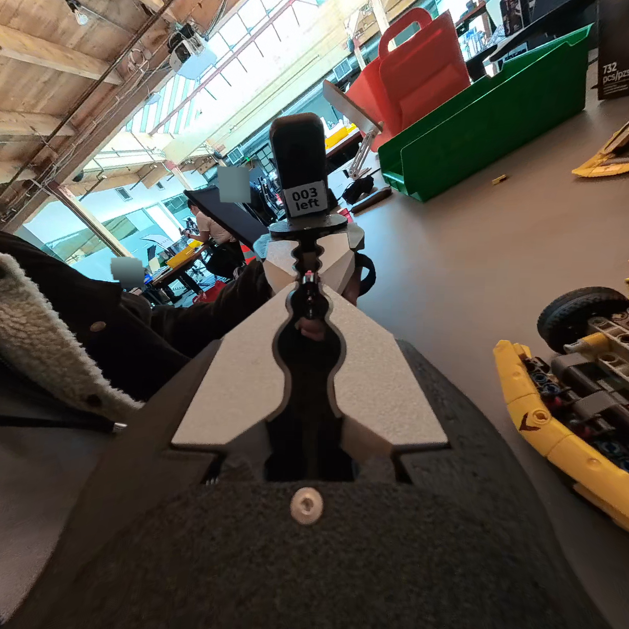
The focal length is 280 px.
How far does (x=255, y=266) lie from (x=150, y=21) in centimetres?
528.0

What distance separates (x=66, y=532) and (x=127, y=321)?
0.315 meters

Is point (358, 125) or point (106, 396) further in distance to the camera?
point (358, 125)

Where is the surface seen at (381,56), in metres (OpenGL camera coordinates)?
(0.205, 0.792, -0.852)

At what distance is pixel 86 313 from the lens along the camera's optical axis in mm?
290

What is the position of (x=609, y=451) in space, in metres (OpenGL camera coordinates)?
(0.119, -0.055, -0.112)

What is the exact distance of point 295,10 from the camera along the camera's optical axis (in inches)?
186.13

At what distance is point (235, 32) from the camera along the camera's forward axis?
4.548 m

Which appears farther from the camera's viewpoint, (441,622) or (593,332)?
(593,332)

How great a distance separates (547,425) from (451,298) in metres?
0.167

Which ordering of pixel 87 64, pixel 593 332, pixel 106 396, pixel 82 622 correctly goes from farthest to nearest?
1. pixel 87 64
2. pixel 106 396
3. pixel 593 332
4. pixel 82 622

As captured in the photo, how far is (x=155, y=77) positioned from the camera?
4.189 metres

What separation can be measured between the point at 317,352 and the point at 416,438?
0.757 ft

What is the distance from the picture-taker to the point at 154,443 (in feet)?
0.208

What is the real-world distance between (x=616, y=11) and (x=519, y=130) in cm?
14.1

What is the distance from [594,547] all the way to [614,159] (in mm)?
370

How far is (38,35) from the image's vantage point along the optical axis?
10.305ft

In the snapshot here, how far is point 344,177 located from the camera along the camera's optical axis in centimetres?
130.4

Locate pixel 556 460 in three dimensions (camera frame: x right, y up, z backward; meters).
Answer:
(0.100, -0.060, -0.115)

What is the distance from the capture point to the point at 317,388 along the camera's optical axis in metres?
0.250

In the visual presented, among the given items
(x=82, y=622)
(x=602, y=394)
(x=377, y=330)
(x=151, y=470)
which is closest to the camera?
(x=82, y=622)

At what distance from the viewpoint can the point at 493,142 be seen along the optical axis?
1.499 ft

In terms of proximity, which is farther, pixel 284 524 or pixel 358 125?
pixel 358 125
